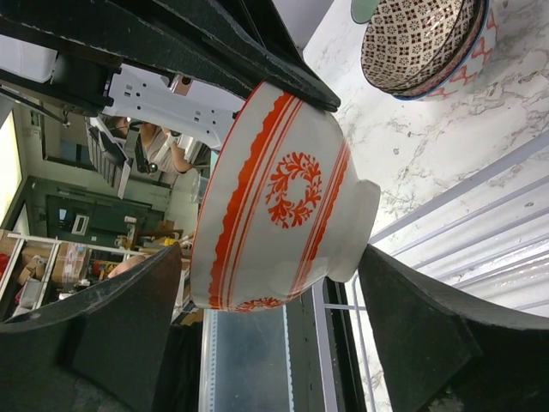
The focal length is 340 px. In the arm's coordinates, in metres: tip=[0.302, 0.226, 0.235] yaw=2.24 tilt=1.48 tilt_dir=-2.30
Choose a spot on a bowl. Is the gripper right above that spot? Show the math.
Bowl: at (283, 197)
Where the gripper would land: (536, 306)
Gap right in the image ≈ 0.038 m, ignoring height (the point only appears left of the landing spot because of the viewpoint)
Gap up in the image ≈ 0.004 m
Image right, in the arm's axes = (cos(yaw), sin(yaw)) = (cos(2.24), sin(2.24)) = (-0.620, 0.784)
Image up, in the arm's axes = (-sin(yaw), cos(yaw)) = (-0.784, -0.620)
Move = gap right × image right + gap up × image up = 0.038 × (-0.620, 0.784) + 0.004 × (-0.784, -0.620) = (-0.027, 0.027) m
Target = tip + move = (0.302, 0.226) + (-0.027, 0.027) = (0.275, 0.253) m
Distance to move = √((-0.027)² + 0.027²) = 0.038 m
Lined up (within 0.02 m)? 0.038 ≥ 0.02, so no
